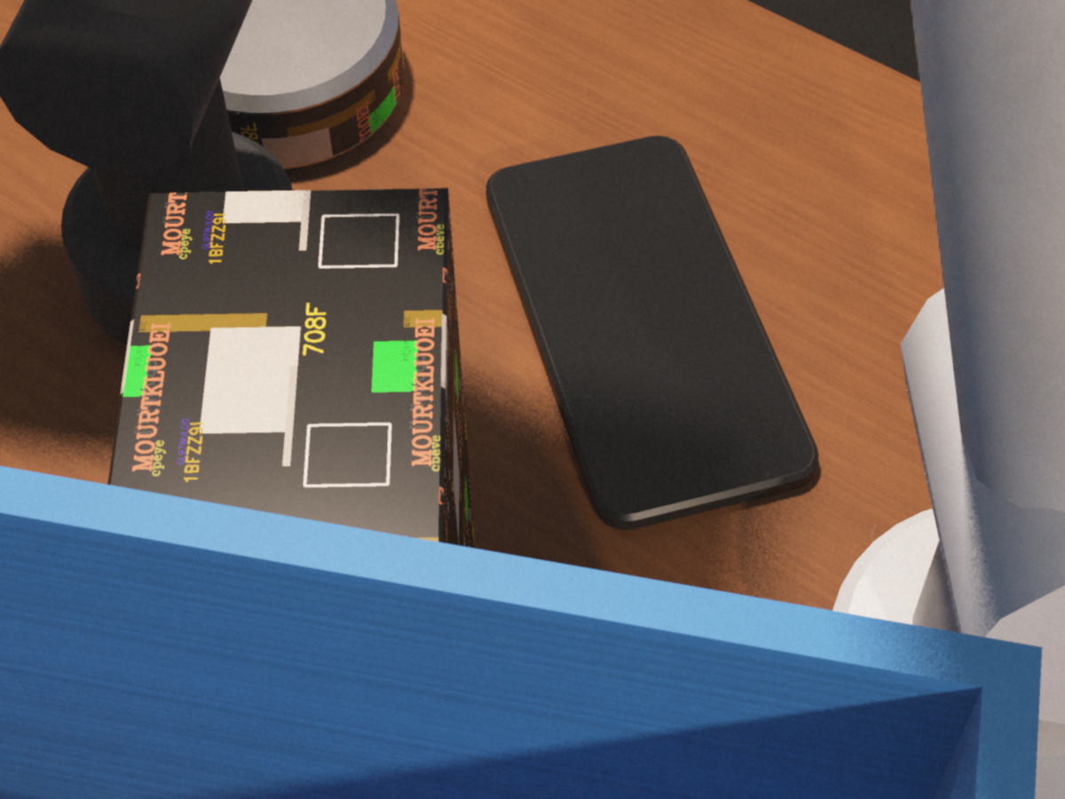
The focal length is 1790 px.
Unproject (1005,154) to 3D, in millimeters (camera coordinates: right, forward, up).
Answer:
(72, 275, 38)

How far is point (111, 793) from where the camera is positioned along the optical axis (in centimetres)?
36.7

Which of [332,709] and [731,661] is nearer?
[731,661]

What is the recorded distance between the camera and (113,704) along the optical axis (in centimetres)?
32.8

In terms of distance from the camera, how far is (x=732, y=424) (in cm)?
53.8

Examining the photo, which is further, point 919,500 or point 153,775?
point 919,500

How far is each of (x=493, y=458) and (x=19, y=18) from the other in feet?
0.605

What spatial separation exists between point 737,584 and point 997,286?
0.734 ft

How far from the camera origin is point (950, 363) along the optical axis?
15.48 inches

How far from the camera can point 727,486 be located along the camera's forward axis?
526mm

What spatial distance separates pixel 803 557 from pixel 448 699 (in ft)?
0.796

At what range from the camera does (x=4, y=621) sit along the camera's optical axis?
308 millimetres

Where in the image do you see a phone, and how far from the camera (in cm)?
[648,334], 55.8 cm

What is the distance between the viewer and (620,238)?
58.0cm

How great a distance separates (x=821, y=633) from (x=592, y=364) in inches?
11.59

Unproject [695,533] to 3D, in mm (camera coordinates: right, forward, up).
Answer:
(48, 526, -39)

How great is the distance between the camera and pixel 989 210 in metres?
0.290
